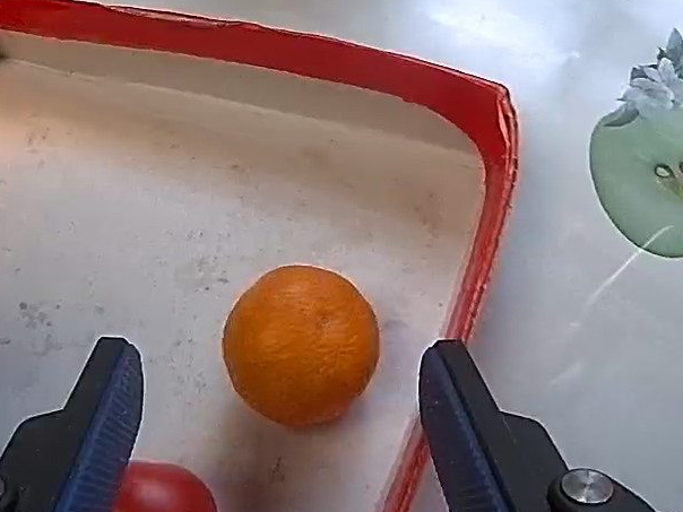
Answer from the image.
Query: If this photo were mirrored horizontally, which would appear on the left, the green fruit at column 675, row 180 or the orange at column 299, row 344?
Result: the green fruit
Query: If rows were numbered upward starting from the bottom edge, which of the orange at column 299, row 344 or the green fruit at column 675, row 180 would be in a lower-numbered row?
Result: the orange
